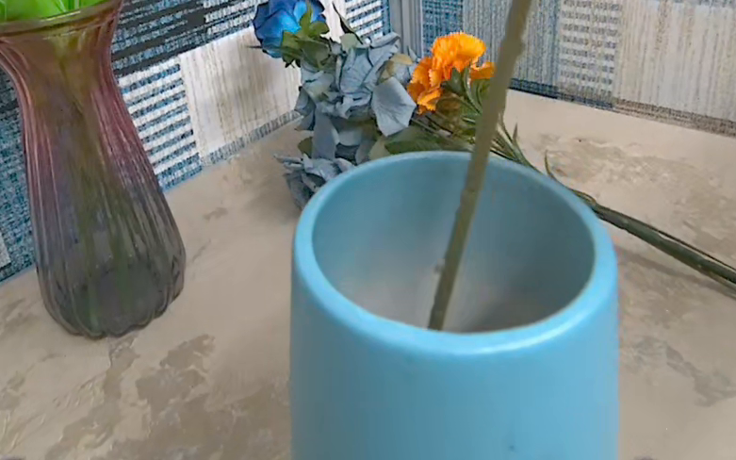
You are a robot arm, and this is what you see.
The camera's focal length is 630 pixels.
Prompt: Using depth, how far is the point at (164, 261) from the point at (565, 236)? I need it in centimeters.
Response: Somewhere around 36.5cm.

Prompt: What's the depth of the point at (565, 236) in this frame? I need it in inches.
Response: Looks like 6.0in.

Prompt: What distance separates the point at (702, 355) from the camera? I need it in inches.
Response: Around 16.3in.

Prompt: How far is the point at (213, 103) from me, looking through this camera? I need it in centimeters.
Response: Somewhere near 66.9cm.

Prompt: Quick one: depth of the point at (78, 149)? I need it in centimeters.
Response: It's roughly 38.6cm from the lens.

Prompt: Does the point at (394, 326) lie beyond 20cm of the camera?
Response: no

